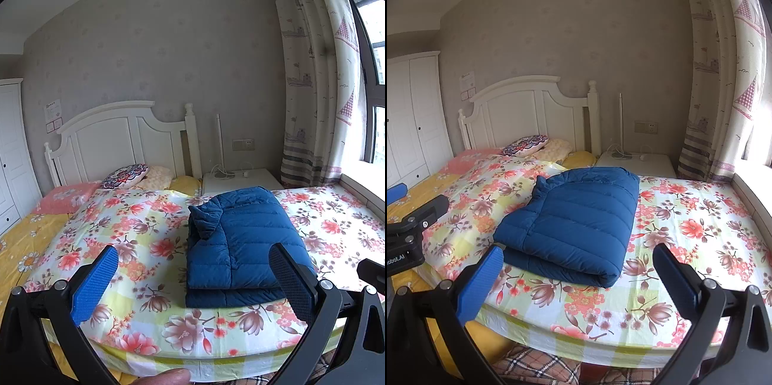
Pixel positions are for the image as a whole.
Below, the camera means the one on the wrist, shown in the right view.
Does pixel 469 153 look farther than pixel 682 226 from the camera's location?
Yes

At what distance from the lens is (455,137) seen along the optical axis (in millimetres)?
1748

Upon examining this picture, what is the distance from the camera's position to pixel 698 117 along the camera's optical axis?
0.803 metres

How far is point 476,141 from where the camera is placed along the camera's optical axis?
1649 millimetres

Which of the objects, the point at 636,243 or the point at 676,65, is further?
the point at 676,65

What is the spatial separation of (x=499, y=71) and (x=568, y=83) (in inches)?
26.62

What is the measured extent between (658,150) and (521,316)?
4.382 ft

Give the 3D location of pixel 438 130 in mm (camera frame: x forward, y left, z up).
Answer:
(1733, 1797, 800)

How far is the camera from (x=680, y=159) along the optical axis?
988 mm

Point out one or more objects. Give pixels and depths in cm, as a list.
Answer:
- white nightstand [637, 162]: 123.3 cm
- floral sheet [691, 237]: 42.2 cm

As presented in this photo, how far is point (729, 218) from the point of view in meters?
0.453

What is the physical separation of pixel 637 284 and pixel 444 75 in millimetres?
2486

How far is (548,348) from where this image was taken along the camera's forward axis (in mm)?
264

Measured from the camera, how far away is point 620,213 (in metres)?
0.385

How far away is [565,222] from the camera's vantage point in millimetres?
364

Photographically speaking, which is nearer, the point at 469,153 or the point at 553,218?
the point at 553,218

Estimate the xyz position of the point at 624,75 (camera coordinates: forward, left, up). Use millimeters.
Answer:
(1052, -314, 803)

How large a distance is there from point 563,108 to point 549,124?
0.616 ft
